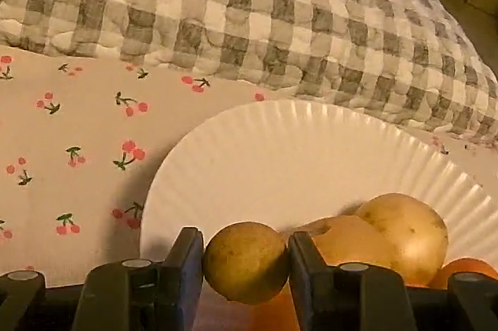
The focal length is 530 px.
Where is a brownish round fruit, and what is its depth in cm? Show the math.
Pixel: (246, 260)
Endpoints: (246, 222), (246, 304)
Span in the image = 304 - 222 = 82 px
Real span ≈ 2.3 cm
Depth = focal length × real span / span in the image = 530 × 2.3 / 82 = 14.9 cm
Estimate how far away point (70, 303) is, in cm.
9.3
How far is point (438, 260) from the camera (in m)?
0.22
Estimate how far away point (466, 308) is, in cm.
8.1
